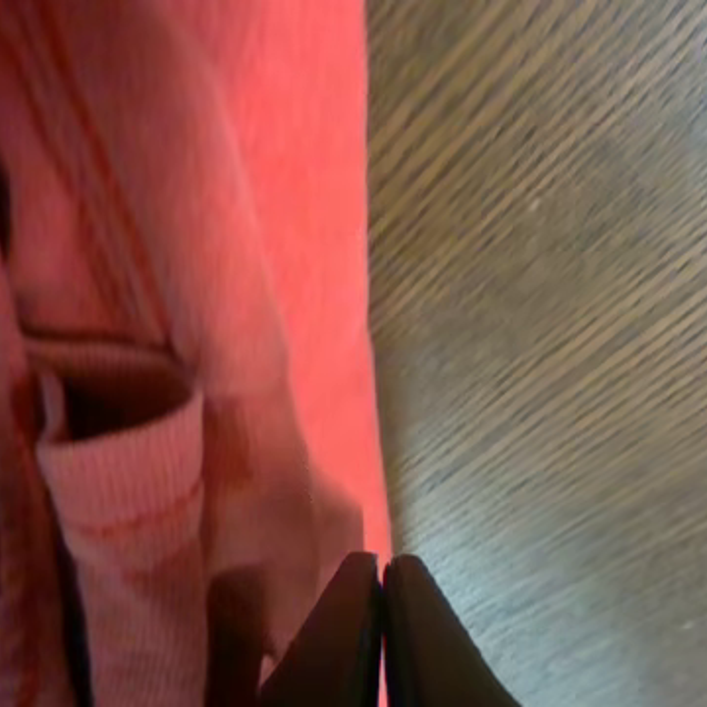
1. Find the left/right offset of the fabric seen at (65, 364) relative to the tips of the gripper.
Left: 3cm
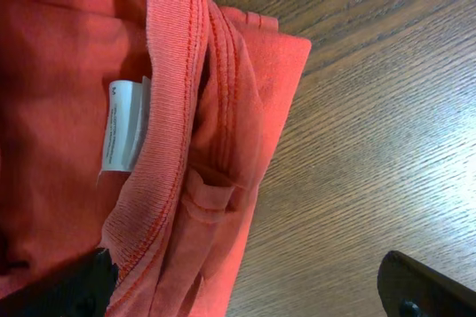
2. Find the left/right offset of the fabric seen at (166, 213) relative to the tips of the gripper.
Left: 3cm
